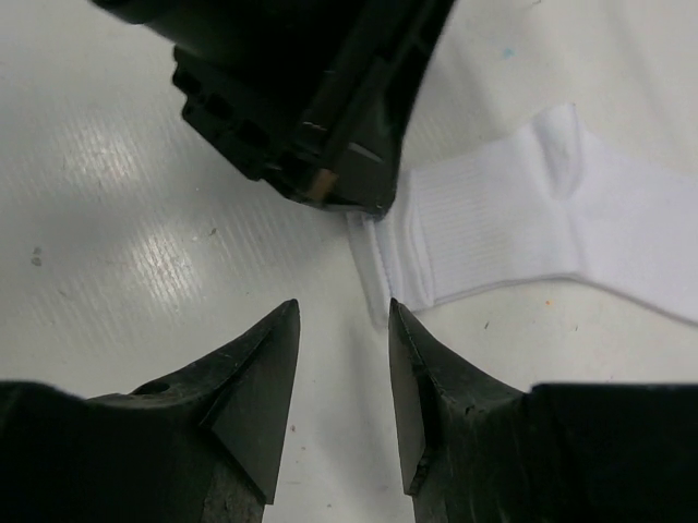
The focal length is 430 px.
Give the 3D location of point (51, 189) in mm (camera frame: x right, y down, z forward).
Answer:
(-151, -35, 209)

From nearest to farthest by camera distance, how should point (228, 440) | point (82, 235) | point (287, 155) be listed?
1. point (228, 440)
2. point (287, 155)
3. point (82, 235)

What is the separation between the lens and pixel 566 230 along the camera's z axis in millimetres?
244

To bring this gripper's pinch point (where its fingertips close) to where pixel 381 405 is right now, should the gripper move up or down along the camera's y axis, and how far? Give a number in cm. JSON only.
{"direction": "down", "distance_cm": 5.9}

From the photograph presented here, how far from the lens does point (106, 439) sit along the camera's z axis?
0.142 feet

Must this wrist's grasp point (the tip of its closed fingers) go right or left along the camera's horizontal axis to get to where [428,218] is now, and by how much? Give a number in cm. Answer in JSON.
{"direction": "right", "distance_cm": 4.3}

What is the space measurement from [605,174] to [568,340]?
0.099m

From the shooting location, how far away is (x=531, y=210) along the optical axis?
241 mm

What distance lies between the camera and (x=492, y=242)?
0.237 meters

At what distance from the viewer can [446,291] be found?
0.233m

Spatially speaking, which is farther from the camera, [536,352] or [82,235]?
[536,352]

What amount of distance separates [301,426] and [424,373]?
155mm

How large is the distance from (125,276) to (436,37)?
17.8 centimetres

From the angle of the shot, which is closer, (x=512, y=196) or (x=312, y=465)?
(x=312, y=465)

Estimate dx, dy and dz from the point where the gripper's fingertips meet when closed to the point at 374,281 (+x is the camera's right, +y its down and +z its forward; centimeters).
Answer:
(1.4, -0.7, 7.8)

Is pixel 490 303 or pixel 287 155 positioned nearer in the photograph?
pixel 287 155

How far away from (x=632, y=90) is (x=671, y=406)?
285mm

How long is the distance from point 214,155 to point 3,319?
12.8cm

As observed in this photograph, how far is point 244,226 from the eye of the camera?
22.0cm

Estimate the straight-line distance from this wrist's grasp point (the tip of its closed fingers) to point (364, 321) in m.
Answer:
0.079

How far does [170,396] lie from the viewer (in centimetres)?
6.9

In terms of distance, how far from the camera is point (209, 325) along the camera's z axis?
0.707ft

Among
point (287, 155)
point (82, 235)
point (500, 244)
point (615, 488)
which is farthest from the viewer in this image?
point (500, 244)

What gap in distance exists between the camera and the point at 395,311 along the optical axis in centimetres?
13.2

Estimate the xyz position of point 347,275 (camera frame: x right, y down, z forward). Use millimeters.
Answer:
(-6, 8, 226)

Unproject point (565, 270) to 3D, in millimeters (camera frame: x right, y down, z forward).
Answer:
(118, 7, 243)

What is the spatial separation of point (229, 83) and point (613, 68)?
9.31 inches
